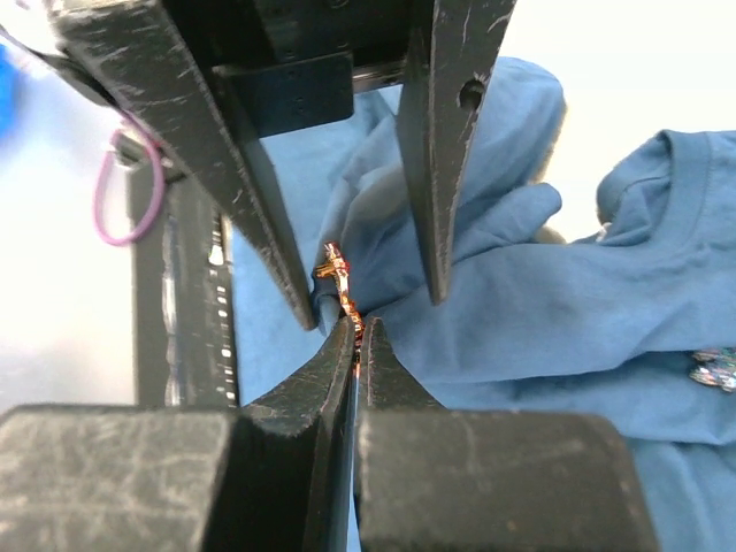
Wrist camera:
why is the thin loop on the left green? The thin loop on the left isn't green, it's purple.
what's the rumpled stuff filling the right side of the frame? It's a piece of blue cloth, bunched up in folds.
Find the distance between the spot at pixel (x=534, y=306) and the camera. [mm] 205
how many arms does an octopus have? An octopus has eight arms.
does the point @ (x=339, y=276) sit further than 400 mm away from the lens nope
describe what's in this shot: Dark gripper jaws at the bottom meet at a small shiny orange-red item, with another pair of black jaws above it and crumpled blue fabric behind.
